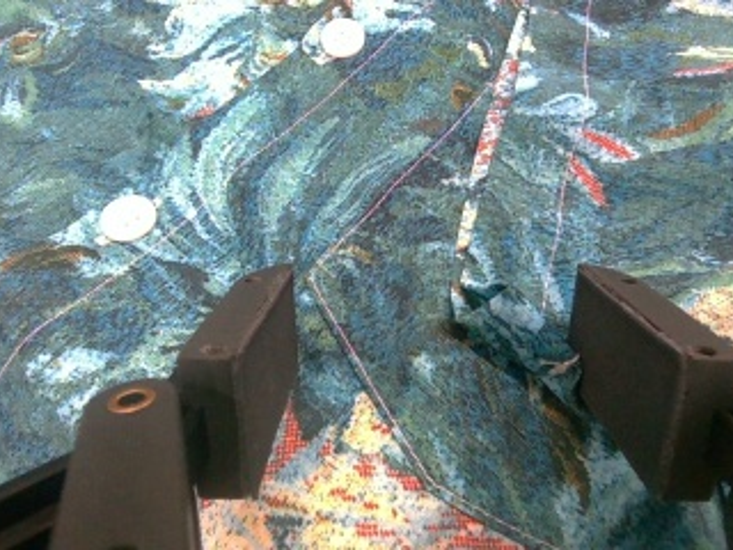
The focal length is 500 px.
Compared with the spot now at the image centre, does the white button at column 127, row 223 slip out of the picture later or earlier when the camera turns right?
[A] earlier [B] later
A
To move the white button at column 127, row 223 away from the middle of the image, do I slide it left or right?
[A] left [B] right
A
